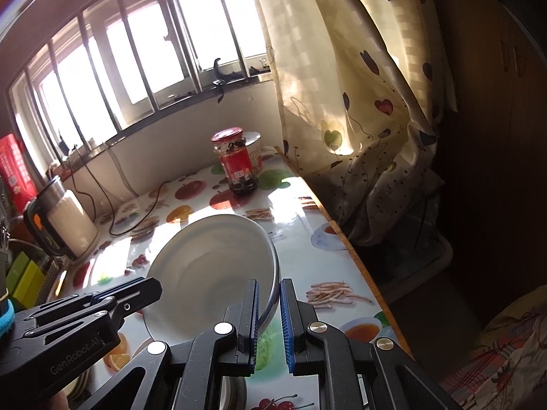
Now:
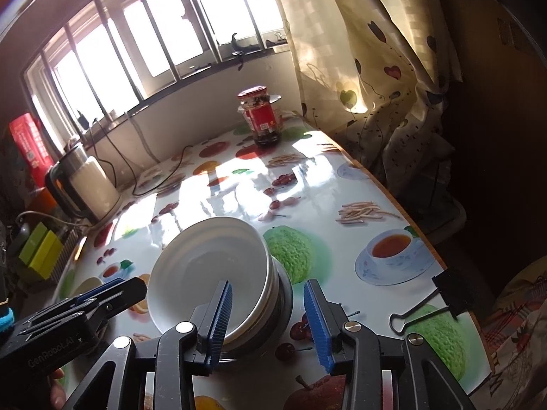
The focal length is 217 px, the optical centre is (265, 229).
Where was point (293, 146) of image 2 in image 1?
[269, 197]
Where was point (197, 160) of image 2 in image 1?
[172, 201]
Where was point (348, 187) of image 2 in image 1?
[321, 260]
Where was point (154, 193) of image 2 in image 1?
[129, 237]
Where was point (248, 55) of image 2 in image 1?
[229, 84]
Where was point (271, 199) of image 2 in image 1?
hidden
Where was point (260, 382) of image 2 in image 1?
out of view
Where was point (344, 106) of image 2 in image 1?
[328, 147]
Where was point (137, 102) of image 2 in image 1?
[115, 132]
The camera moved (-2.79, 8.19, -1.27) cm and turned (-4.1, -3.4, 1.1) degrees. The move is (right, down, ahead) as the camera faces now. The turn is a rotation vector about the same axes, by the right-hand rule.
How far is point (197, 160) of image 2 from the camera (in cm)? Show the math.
Match in image 1: (172, 201)
Lens distortion: too large to triangulate
Depth: about 54.8 cm
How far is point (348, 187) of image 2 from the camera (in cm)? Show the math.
Match in image 1: (321, 260)
Lens distortion: too large to triangulate
Depth: about 29.6 cm
